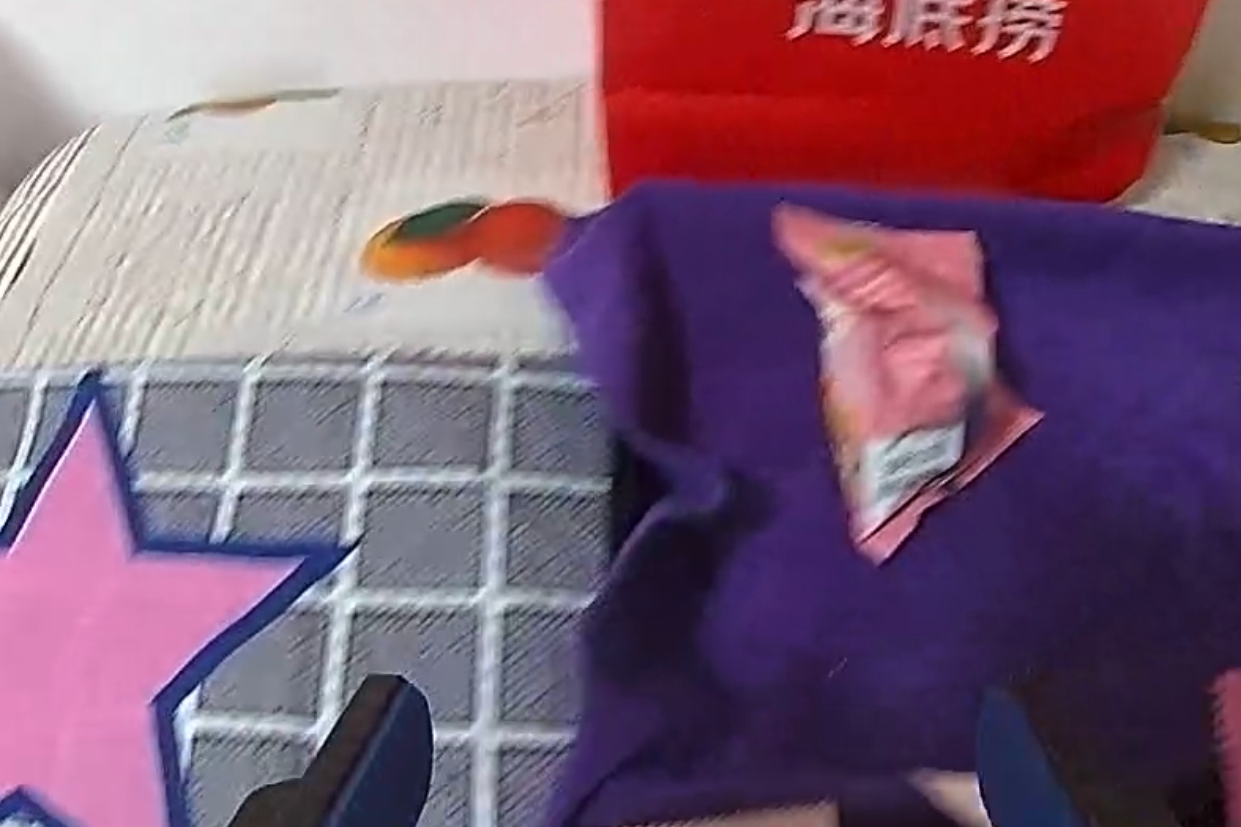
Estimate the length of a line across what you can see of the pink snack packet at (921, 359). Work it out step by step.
True size ≈ 5.2 cm
Edges: (822, 386), (996, 340)
Size in the image = √((996 − 822)² + (386 − 340)²) = 180 px
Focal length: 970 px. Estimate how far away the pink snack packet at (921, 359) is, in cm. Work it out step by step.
Depth = focal length × true size ÷ size in the image = 970 × 5.2 ÷ 180 = 28.0 cm
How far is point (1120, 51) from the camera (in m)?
0.32
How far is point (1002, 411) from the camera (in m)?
0.30
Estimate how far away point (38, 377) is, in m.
0.29
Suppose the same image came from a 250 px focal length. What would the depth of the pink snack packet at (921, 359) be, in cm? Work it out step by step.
Depth = focal length × true size ÷ size in the image = 250 × 5.2 ÷ 180 = 7.2 cm
